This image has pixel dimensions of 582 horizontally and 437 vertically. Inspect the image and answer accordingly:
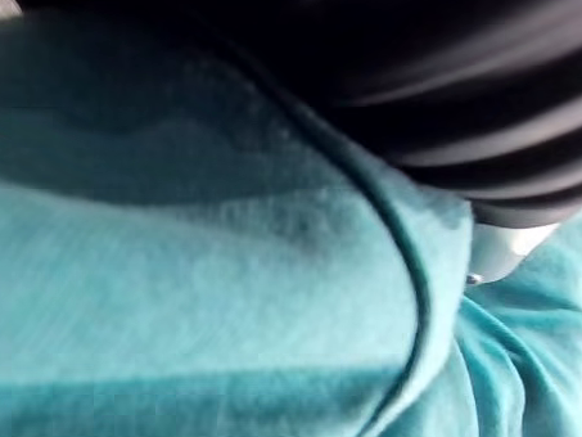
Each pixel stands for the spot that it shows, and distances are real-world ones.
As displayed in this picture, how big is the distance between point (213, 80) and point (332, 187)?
0.026 metres

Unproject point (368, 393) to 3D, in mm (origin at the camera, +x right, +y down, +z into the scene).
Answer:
(13, 31, 66)

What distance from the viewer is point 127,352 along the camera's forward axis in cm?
5.9

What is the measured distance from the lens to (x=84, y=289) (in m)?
0.063

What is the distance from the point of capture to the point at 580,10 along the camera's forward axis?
2.22 inches

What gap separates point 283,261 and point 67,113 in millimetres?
41

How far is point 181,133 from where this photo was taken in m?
0.066

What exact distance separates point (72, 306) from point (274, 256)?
35 mm

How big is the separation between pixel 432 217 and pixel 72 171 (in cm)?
6.2

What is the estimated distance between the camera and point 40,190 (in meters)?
0.062

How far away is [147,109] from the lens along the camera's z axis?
0.065 metres

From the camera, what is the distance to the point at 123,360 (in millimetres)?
58

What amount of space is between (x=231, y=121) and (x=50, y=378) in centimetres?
5.2

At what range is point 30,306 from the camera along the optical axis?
6.3 centimetres

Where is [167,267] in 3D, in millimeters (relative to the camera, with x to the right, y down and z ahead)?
(-21, 8, 63)

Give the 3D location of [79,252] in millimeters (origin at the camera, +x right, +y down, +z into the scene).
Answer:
(-36, 6, 64)

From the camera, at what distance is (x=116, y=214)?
0.064m

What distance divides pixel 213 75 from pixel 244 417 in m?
0.054
